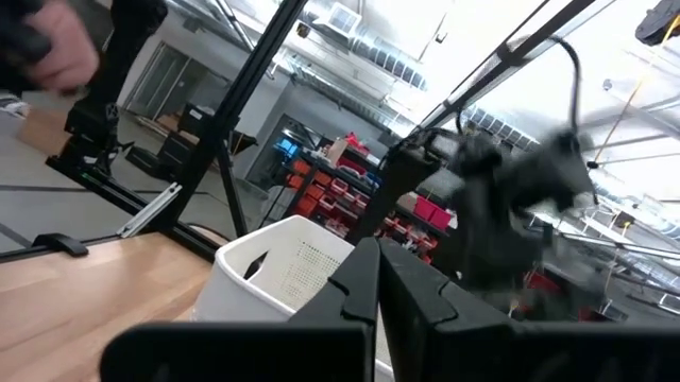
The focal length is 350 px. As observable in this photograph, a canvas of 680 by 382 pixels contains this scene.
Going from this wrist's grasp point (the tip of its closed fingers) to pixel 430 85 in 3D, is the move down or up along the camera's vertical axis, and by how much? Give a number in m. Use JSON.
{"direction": "up", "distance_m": 1.195}

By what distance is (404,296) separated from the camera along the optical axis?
0.071m

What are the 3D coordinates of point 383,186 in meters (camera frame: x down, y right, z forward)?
(-0.015, 0.082, 0.681)

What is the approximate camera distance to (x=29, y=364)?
0.965 feet

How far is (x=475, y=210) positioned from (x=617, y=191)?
13.795 ft

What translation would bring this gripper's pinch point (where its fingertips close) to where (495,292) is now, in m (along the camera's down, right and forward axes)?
(0.074, 0.134, 0.211)

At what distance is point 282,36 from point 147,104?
447.4cm

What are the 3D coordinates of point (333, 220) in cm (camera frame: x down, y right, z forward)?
(18.4, -6.0, 239.7)

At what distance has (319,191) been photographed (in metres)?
2.415

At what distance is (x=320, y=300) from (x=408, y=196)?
2.103m

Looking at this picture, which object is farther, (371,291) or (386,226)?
(386,226)

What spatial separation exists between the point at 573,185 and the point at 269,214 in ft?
7.792

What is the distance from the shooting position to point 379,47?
3.650 meters

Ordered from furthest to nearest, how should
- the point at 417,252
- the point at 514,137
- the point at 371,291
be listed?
the point at 514,137 > the point at 417,252 > the point at 371,291

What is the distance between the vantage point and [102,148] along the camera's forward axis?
2.351 feet

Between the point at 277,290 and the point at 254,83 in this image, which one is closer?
the point at 277,290

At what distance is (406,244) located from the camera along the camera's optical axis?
6.736 ft

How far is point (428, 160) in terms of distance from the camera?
0.644 m

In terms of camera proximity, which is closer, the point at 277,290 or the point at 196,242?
the point at 277,290

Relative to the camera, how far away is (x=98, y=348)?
0.346 m

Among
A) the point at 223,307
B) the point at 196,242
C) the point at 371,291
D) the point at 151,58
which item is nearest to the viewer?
the point at 371,291

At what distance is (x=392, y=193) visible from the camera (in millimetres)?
682

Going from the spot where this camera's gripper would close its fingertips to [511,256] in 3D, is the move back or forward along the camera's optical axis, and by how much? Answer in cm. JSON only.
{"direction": "forward", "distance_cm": 20.3}

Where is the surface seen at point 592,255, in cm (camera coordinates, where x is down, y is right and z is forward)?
(70.1, 285.7, 387.8)

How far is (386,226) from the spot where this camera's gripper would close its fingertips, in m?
1.991

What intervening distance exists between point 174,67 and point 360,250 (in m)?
5.091

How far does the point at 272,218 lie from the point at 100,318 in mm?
2157
